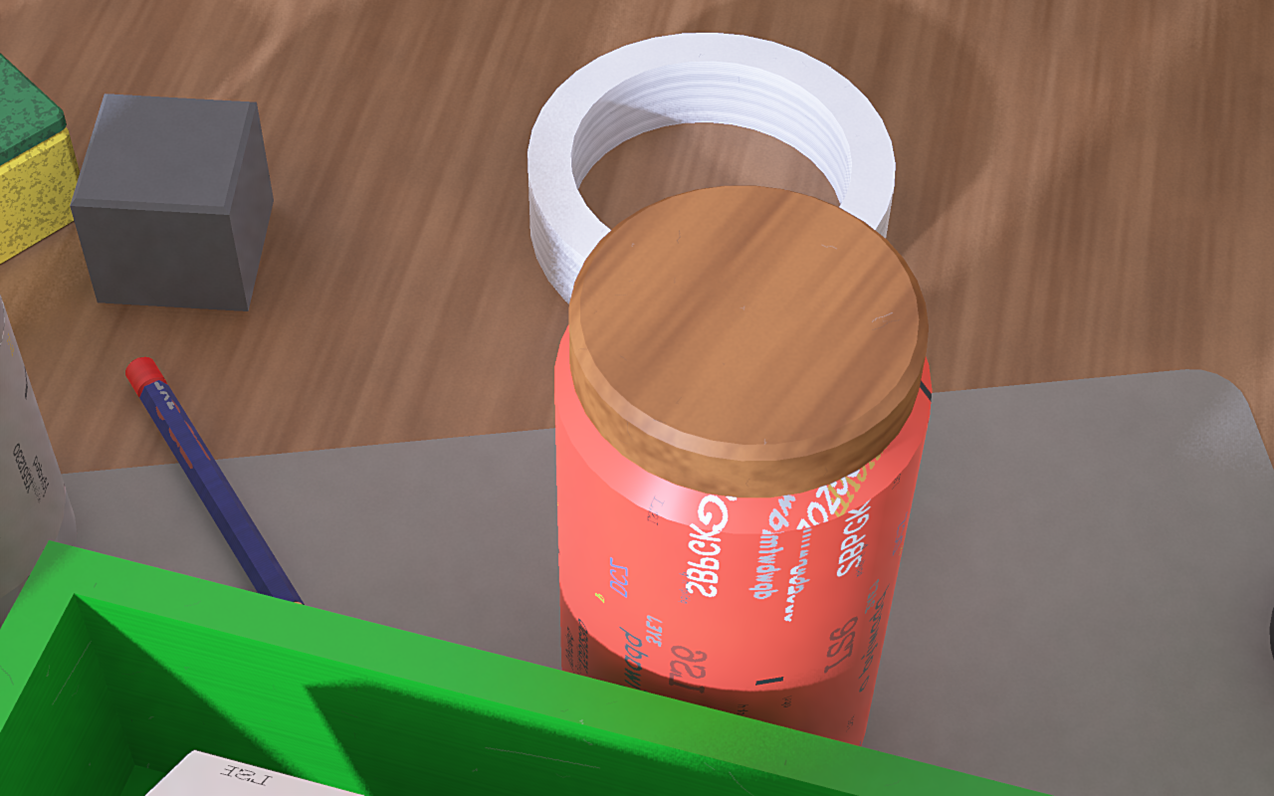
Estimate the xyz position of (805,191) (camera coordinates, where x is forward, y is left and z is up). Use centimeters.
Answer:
(60.2, -4.8, 5.8)

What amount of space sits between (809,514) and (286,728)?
0.443 ft

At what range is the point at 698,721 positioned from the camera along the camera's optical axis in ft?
1.351

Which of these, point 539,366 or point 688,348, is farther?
point 539,366

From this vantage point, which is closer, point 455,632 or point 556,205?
point 455,632

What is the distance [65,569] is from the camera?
431 millimetres

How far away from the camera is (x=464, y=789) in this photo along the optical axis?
447 mm

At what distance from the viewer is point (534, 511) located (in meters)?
0.533

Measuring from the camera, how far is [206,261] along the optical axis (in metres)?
0.555

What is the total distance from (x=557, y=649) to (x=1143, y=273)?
19.9cm

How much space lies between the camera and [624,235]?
1.291 ft

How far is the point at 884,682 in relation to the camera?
50.4 cm

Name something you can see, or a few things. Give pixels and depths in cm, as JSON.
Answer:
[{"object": "pencil", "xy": [209, 482], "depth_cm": 52.7}]

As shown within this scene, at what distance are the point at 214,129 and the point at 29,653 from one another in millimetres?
183

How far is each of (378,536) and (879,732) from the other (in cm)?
13.2

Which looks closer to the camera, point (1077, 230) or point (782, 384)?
point (782, 384)

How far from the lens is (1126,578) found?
0.523 m

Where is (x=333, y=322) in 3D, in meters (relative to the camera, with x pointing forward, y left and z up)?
(0.570, 0.081, 0.020)
